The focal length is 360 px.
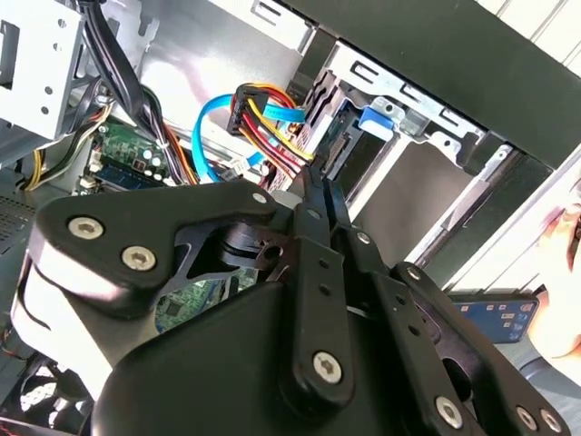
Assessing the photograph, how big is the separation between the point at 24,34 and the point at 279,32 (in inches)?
4.23

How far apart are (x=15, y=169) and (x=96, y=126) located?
113 millimetres

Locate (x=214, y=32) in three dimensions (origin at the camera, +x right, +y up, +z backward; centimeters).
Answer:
(-6.2, 15.3, -29.7)

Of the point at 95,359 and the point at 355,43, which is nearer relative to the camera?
the point at 95,359

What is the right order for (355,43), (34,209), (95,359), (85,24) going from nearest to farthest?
(95,359) → (355,43) → (85,24) → (34,209)

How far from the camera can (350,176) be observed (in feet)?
0.641

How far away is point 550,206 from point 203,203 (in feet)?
1.364

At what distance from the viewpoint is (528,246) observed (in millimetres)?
406

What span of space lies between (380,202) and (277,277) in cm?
23.6

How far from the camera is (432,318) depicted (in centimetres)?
10.6

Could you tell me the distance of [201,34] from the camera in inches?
11.71

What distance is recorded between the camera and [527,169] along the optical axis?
0.559 ft

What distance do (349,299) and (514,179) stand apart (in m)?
0.120

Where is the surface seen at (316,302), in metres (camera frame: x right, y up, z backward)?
(0.006, -0.019, -0.078)

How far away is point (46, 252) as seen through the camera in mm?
65

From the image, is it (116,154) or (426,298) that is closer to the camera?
(426,298)

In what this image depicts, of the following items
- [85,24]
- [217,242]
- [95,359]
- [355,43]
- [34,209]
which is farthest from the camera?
[34,209]

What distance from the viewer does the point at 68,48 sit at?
15.3 centimetres

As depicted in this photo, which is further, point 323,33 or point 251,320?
point 323,33

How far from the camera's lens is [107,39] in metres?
0.184

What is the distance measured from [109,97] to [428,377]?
0.960ft

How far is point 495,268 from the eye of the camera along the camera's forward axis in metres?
0.422

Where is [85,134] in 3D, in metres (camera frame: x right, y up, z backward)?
(-0.179, 0.071, -0.314)
